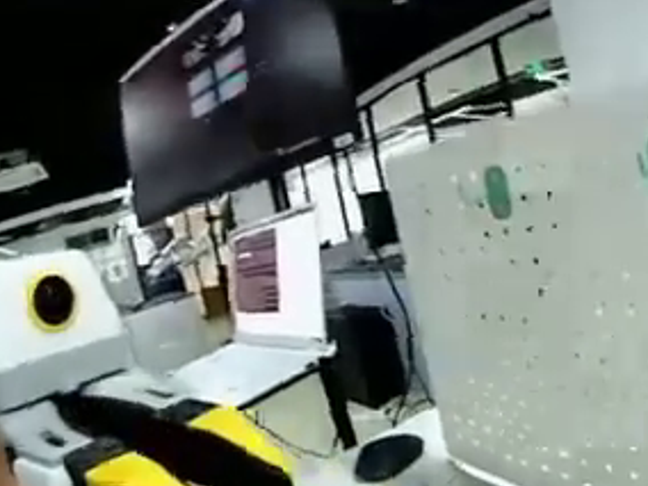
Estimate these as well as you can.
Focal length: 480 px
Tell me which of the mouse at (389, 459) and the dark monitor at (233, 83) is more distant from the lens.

dark monitor

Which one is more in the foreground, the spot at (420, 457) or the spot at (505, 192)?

spot at (505, 192)

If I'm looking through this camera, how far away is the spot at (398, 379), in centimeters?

272.8

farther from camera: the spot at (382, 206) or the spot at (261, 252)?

spot at (382, 206)

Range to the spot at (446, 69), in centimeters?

440.2

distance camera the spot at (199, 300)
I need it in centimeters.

446.4

